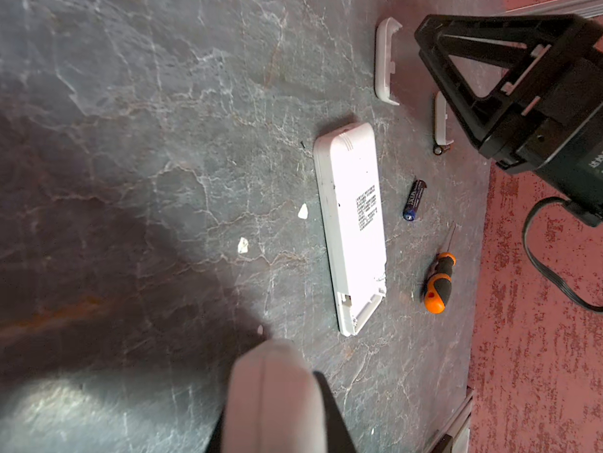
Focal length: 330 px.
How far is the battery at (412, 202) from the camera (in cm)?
33.0
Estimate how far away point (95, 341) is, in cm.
10.7
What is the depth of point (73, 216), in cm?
10.0
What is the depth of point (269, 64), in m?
0.160
